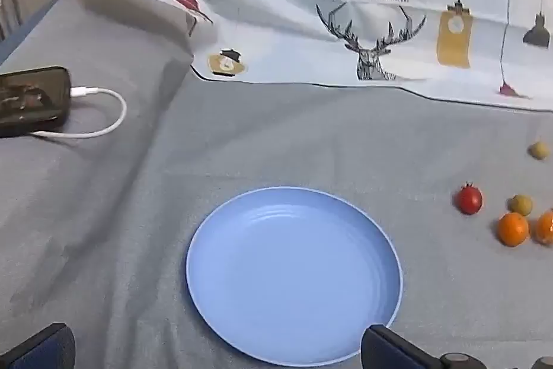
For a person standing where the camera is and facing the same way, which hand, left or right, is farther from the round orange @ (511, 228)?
left
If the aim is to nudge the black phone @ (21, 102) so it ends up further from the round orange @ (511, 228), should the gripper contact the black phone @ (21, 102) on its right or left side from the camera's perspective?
right
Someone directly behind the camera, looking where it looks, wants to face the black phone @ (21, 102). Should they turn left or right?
left
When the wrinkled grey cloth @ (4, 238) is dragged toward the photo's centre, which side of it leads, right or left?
right
